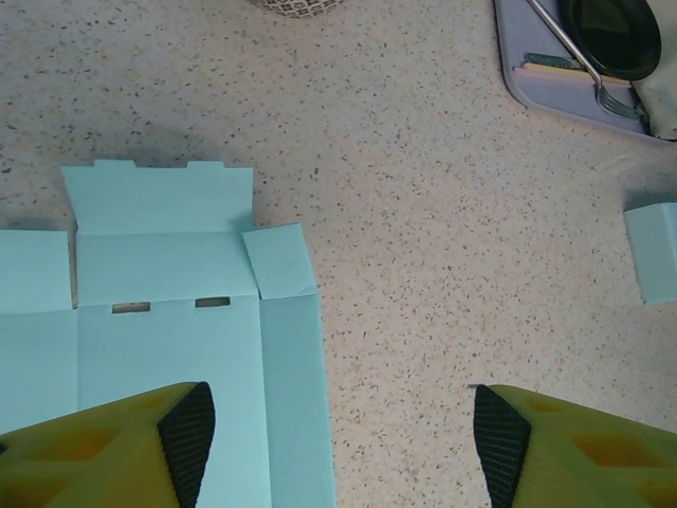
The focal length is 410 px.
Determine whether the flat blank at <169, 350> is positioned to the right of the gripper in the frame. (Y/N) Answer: N.
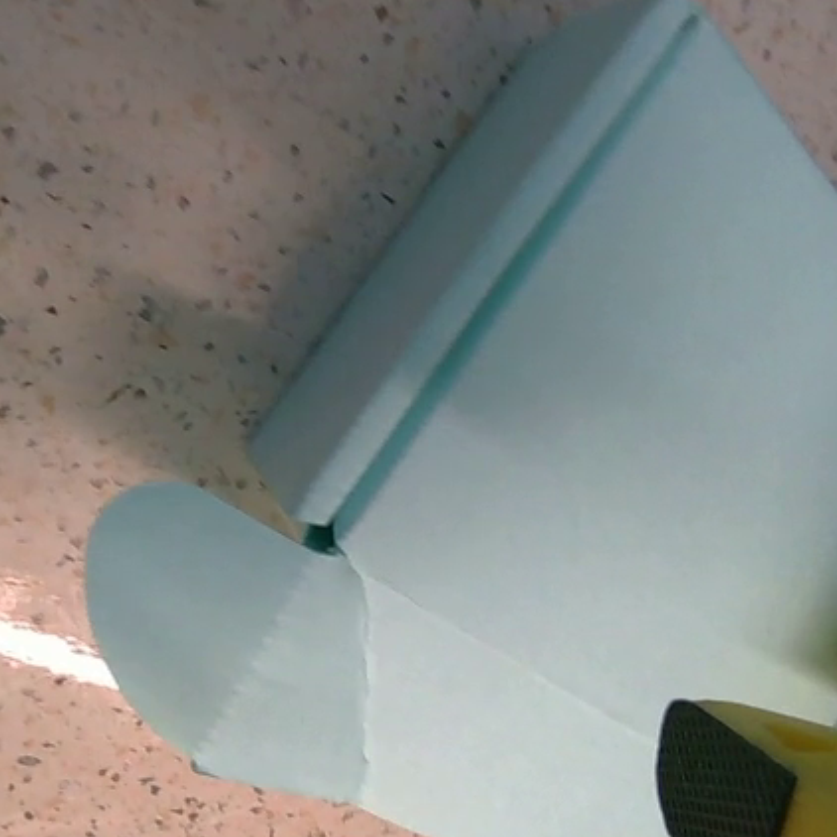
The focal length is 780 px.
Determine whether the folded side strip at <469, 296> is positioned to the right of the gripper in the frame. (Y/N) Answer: Y.
